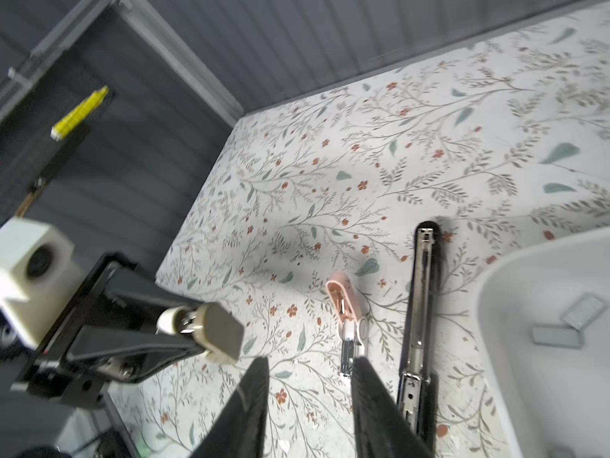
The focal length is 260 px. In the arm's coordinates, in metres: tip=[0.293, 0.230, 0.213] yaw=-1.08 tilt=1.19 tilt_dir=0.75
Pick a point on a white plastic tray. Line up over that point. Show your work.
White plastic tray: pixel (573, 398)
Spot straight below the gripper: (421, 402)
Offset right in the image ≈ 0.099 m
Offset up in the image ≈ 0.000 m
Image right, in the arm's axes = (cos(yaw), sin(yaw)) = (cos(-1.08), sin(-1.08)) = (0.471, -0.882)
Image up, in the arm's axes = (-sin(yaw), cos(yaw)) = (0.882, 0.471)
Move = offset right × image right + offset up × image up = 0.099 × (0.471, -0.882) + 0.000 × (0.882, 0.471) = (0.047, -0.087) m
Goal = tip + move = (0.293, 0.230) + (0.047, -0.087) = (0.340, 0.143) m
Length of the move = √(0.047² + (-0.087)²) = 0.099 m
Lined up to begin with (within 0.02 m)? 0.099 ≥ 0.02, so no
